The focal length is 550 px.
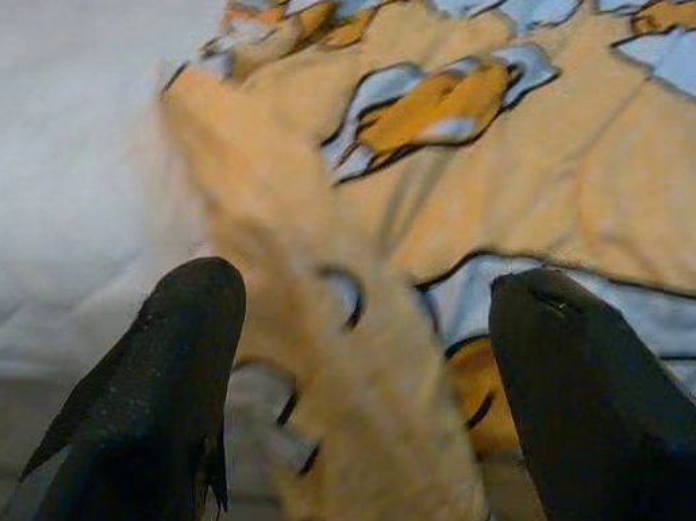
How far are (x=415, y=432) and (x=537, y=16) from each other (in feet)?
1.388

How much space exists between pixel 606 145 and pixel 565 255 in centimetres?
10.3

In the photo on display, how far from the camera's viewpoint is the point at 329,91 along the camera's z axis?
45.0cm

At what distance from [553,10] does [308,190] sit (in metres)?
0.381

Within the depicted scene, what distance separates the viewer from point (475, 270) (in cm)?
35.8

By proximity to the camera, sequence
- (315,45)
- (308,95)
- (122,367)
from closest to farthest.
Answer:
(122,367) → (308,95) → (315,45)

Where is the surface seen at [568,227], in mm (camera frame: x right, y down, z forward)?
(143, -22, 365)

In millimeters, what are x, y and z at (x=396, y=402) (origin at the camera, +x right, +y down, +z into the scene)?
(28, 85, 330)

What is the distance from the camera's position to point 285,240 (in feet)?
1.029

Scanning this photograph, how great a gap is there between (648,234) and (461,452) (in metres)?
0.182

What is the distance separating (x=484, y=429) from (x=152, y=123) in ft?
1.182

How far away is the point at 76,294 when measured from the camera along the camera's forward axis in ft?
1.315

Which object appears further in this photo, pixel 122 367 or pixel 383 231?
pixel 383 231

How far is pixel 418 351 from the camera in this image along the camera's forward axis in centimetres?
33.0

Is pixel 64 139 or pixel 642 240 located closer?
pixel 642 240

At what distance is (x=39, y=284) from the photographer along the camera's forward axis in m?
0.403

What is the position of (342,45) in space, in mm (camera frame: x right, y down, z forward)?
(-5, -206, 519)

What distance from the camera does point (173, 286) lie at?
0.084 m

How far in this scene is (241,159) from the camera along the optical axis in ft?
1.090

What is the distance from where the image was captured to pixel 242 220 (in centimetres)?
31.8

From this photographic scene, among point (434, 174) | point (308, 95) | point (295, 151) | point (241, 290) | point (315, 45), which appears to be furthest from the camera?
point (315, 45)

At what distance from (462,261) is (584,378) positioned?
0.292m

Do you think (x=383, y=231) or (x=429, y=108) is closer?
(x=383, y=231)
